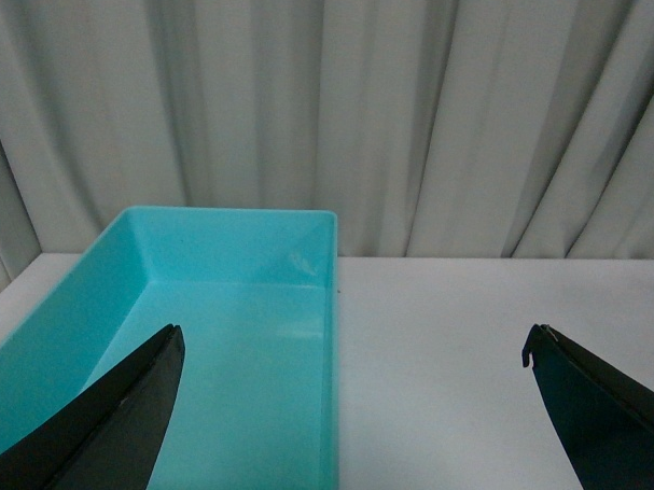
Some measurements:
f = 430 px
- the turquoise plastic bin seen at (242,279) axial distance ahead of gripper (m): 0.352
- side shift to align with the turquoise plastic bin seen at (242,279) (m; positive means left): 0.091
